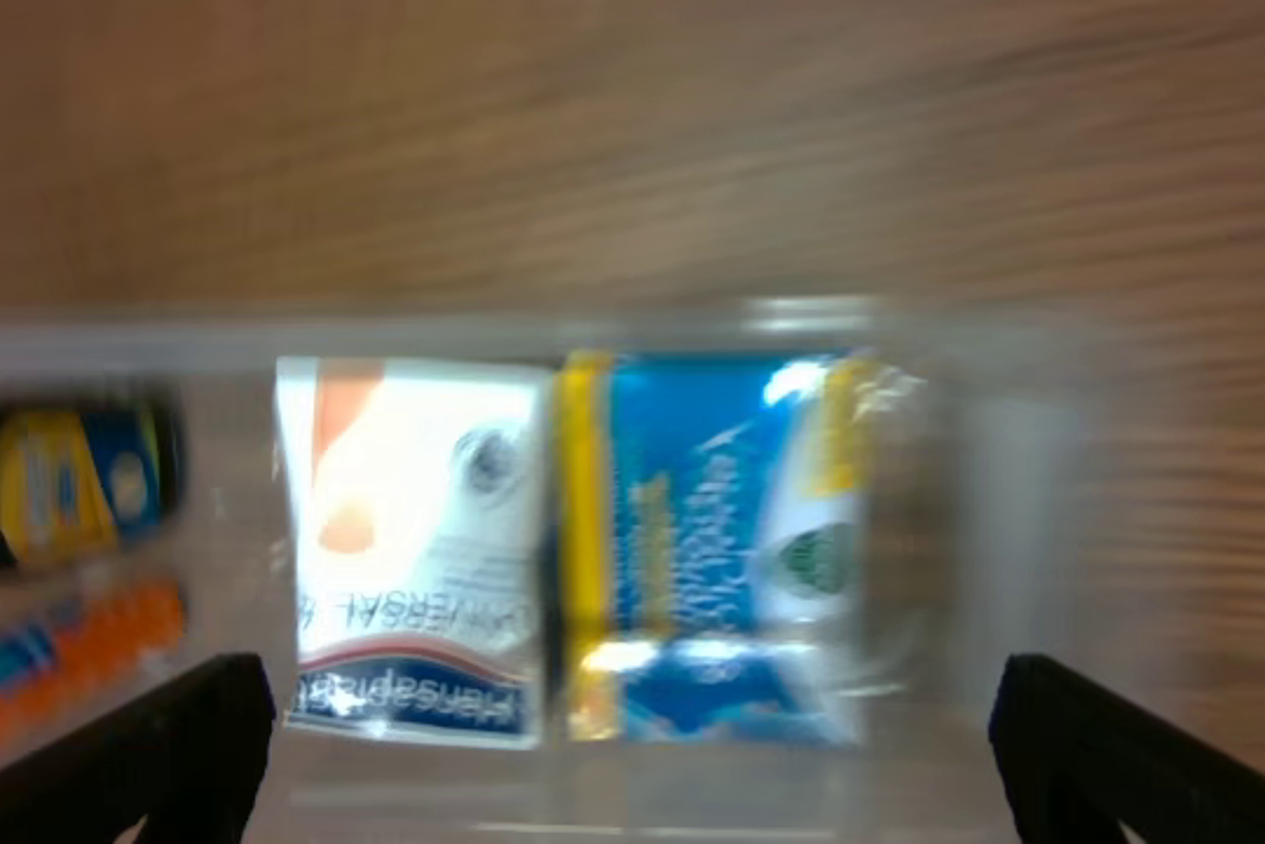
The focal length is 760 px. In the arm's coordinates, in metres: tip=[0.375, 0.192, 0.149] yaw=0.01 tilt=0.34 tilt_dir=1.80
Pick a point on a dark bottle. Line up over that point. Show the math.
Dark bottle: at (31, 484)
Where the gripper would land: (654, 509)
Gap right in the image ≈ -0.167 m
Gap up in the image ≈ 0.007 m
Image right, in the arm's axes = (cos(yaw), sin(yaw)) = (cos(0.01), sin(0.01)) = (1.000, 0.010)
Image up, in the arm's axes = (-sin(yaw), cos(yaw)) = (-0.010, 1.000)
Move = gap right × image right + gap up × image up = -0.167 × (1.000, 0.010) + 0.007 × (-0.010, 1.000) = (-0.167, 0.005) m
New position = tip + move = (0.375, 0.192) + (-0.167, 0.005) = (0.208, 0.197) m
Length of the move = √((-0.167)² + 0.005²) = 0.167 m
Already lined up (within 0.02 m)? 0.167 ≥ 0.02, so no
